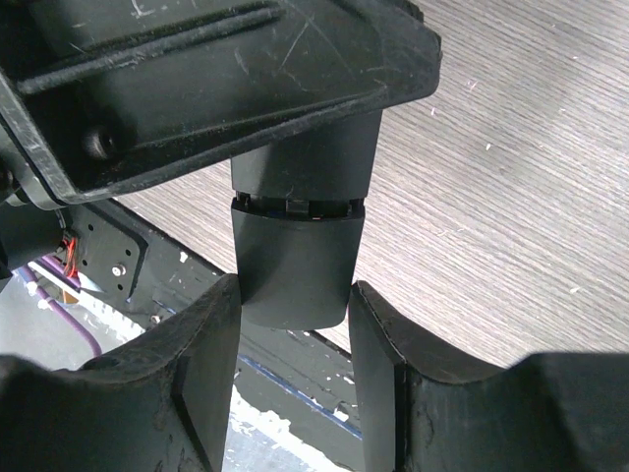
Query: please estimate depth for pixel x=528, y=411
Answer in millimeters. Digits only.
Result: 36
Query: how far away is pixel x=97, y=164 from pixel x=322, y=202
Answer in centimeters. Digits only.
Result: 6.2
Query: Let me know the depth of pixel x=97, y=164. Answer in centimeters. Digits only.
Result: 8.5
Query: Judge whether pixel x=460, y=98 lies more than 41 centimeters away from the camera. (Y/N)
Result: N
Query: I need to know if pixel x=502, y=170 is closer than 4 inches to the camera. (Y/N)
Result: N
